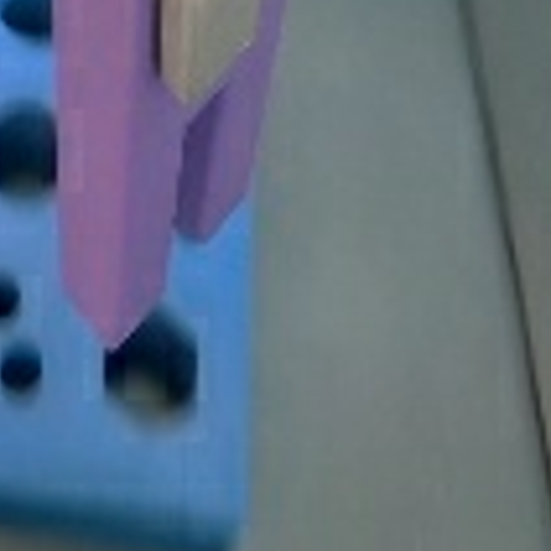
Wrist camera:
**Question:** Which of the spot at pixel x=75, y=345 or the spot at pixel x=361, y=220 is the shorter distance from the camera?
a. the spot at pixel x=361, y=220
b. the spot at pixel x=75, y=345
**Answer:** b

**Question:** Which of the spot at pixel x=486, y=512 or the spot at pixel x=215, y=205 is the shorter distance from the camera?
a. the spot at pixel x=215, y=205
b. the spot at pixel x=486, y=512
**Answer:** a

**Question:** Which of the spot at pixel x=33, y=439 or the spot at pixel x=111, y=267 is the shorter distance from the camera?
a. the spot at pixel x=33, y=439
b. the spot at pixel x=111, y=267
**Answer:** b

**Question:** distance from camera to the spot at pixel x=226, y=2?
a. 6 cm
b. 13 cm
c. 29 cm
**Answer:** b

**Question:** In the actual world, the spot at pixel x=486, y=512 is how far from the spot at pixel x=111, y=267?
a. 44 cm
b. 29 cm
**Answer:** b

